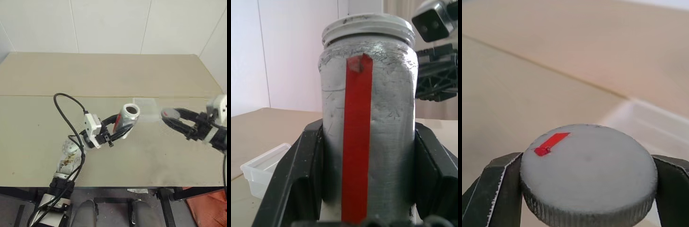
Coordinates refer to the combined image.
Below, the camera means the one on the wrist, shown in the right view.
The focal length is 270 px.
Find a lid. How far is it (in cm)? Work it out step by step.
Position in the image: (588, 176)
Edges: (521, 180), (657, 180)
Apparent size = 657 - 521 = 136 px
Actual size ~ 4.5 cm
Distance = focal length * actual size / apparent size = 270 * 4.5 / 136 = 8.9 cm
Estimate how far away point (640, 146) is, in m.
0.10
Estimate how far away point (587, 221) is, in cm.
7.8
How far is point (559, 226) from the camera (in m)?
0.08
